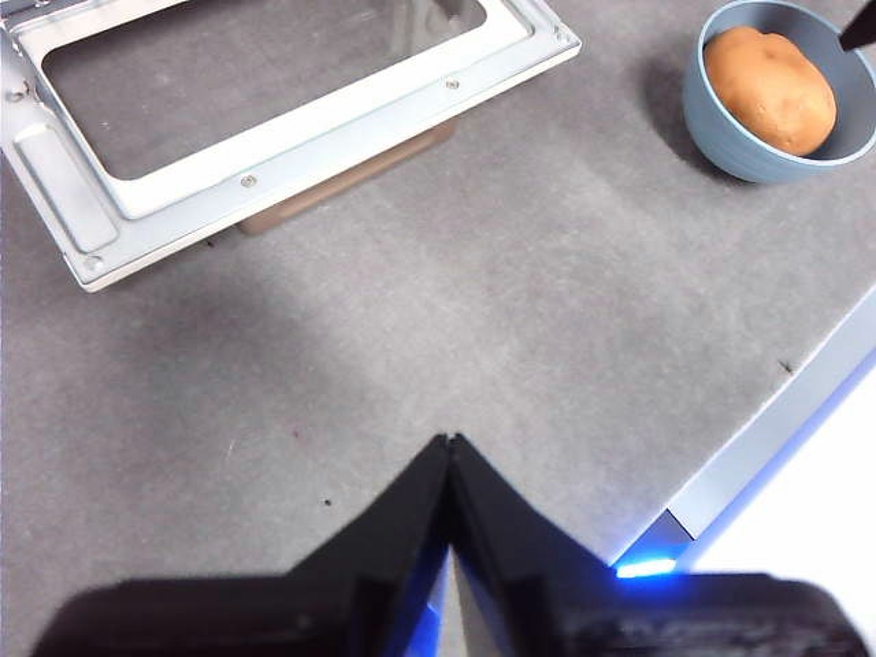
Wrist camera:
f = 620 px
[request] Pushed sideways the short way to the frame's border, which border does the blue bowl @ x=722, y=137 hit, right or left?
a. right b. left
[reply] a
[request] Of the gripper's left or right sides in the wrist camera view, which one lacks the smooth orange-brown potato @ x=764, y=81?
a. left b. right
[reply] a
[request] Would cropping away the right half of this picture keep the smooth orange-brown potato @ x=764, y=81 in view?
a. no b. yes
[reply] a
